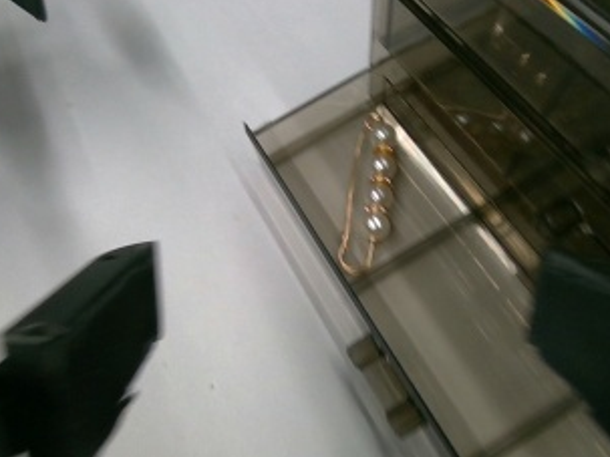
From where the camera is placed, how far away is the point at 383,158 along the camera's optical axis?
7.87 inches

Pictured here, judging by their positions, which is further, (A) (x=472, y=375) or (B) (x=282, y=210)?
(B) (x=282, y=210)

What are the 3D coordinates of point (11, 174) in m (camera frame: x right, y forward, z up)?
(-0.155, 0.227, 0.029)

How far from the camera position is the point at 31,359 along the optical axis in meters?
0.058

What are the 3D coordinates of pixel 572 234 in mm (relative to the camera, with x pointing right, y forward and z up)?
(81, 132, -2)

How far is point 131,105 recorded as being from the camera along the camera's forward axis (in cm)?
23.5

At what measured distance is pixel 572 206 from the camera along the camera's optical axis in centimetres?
12.7

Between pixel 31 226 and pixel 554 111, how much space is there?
0.737 ft

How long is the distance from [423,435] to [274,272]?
0.084 metres

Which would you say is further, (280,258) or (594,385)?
(280,258)

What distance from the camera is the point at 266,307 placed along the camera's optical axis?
182mm

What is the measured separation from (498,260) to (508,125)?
6.2 centimetres

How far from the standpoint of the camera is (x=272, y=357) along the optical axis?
0.569 feet

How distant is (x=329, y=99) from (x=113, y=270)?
0.135 meters

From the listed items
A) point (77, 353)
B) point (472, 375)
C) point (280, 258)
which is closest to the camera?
point (77, 353)

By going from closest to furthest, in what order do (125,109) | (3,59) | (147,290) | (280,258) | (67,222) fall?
(147,290), (280,258), (67,222), (125,109), (3,59)

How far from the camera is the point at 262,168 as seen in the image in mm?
209

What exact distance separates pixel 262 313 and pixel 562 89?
129 millimetres

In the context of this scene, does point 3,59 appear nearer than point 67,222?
No

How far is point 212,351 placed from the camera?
17.7 cm

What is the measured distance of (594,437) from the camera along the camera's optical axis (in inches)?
5.83

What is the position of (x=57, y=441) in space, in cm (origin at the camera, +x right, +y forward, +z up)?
(-3.5, 6.1, -3.0)

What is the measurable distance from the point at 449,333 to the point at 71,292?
137mm
